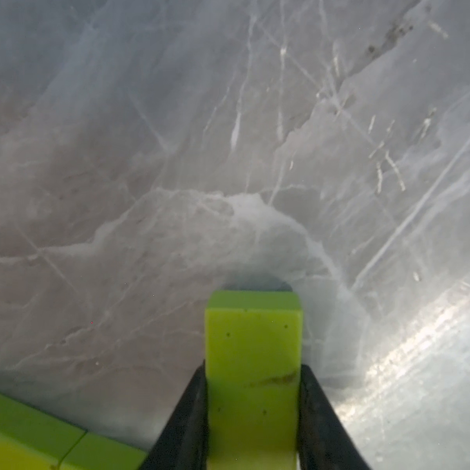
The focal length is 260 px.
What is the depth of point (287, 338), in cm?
8.0
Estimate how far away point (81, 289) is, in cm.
10.6
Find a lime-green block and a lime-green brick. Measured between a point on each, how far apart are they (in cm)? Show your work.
Lime-green block: at (253, 322), depth ≈ 8.0 cm
Lime-green brick: at (96, 452), depth ≈ 10.4 cm
Difference in the image plane ≈ 8.4 cm
Depth difference = 10.4 - 8.0 = 2.4 cm
Straight-line distance = √(difference in the image plane² + depth difference²) = √(8.4² + 2.4²) = 8.7 cm
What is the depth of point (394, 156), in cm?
8.3
